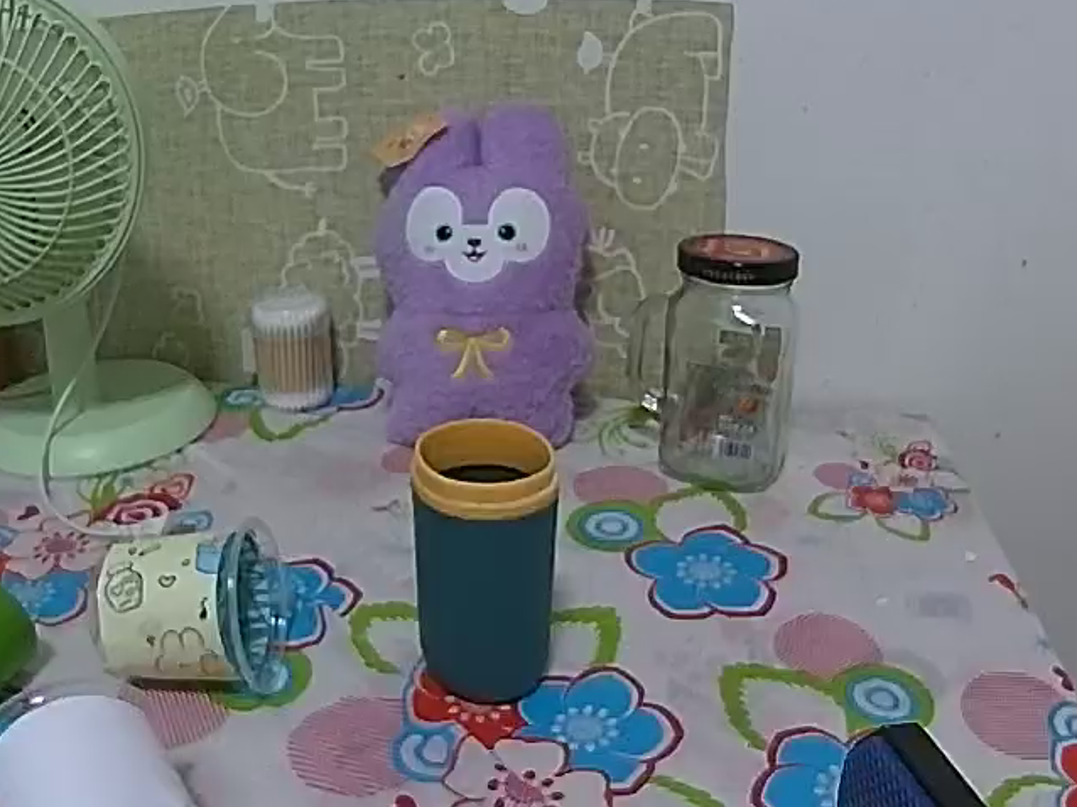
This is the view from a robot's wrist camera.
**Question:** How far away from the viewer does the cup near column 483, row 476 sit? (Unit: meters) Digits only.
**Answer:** 0.43

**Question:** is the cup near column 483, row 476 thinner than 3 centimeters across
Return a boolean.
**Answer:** false

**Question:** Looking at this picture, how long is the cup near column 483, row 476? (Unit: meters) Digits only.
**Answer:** 0.12

